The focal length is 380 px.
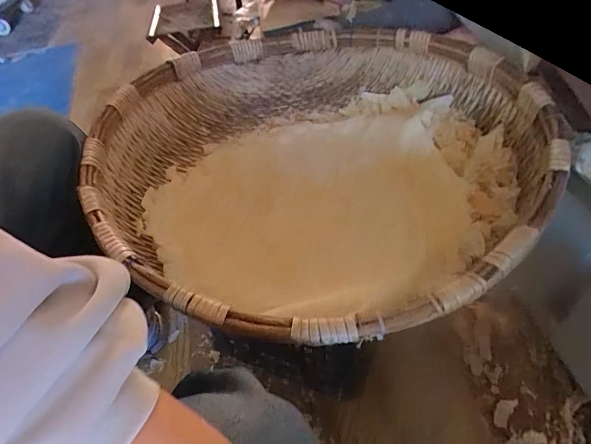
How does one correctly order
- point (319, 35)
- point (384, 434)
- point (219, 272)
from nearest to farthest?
point (219, 272)
point (384, 434)
point (319, 35)

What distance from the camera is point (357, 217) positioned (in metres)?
0.68

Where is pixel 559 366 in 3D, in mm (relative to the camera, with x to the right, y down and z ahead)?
(499, 272, 722)

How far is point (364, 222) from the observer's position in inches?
26.61

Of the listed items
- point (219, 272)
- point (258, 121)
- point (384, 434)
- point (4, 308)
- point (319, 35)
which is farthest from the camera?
point (258, 121)

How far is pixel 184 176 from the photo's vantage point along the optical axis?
77.2cm

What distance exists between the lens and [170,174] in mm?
764

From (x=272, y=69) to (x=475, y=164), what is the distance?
1.648 feet

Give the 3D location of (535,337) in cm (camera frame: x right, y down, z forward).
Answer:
(47.6, 22.8, 75.8)

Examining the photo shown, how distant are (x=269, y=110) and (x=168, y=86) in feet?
0.80

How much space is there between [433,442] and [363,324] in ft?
1.53

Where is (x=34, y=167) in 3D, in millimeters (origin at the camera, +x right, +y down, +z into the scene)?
(-366, -76, 537)

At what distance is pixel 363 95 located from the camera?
33.83 inches

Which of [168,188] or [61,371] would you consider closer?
[61,371]

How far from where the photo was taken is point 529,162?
559 mm

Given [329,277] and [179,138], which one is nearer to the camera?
[329,277]

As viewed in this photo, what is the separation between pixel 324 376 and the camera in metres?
0.69

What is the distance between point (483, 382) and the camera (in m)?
0.72

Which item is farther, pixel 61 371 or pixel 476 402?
pixel 476 402

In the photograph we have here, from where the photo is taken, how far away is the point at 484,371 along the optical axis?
728mm

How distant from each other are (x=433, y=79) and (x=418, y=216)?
0.30 m

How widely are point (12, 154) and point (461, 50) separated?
2.407 ft

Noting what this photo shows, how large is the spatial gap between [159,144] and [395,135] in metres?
0.48
